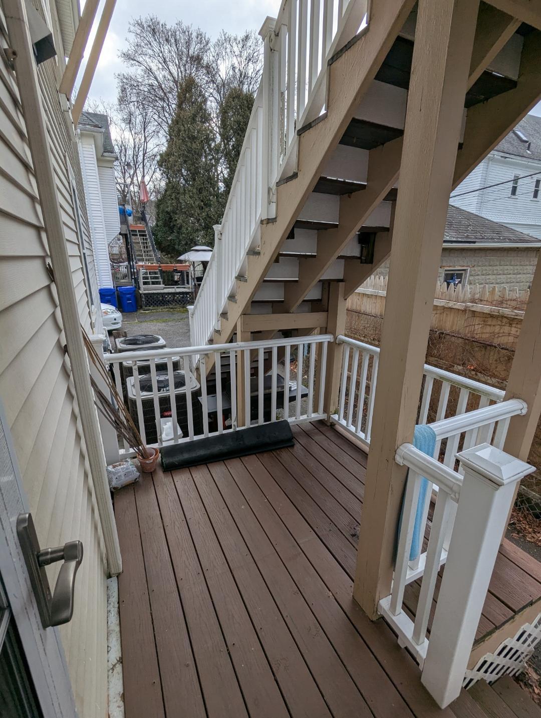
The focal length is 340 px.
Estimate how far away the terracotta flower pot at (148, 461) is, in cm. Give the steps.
Edges: (148, 447), (148, 473)
True size ~ 19.1 cm
Apparent size = 473 - 447 = 26 px
Depth = focal length * true size / apparent size = 340 * 19.1 / 26 = 249.8 cm
